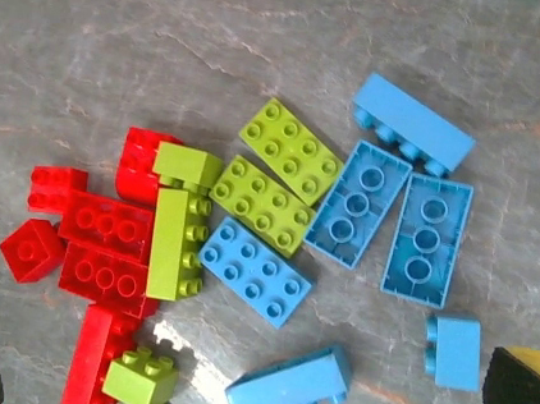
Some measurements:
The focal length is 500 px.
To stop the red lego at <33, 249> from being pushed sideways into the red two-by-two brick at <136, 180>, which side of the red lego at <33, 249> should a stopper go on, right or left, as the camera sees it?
right
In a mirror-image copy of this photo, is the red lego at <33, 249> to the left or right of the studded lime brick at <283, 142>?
right
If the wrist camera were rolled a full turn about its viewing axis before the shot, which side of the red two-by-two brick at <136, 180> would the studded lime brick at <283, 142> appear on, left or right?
right
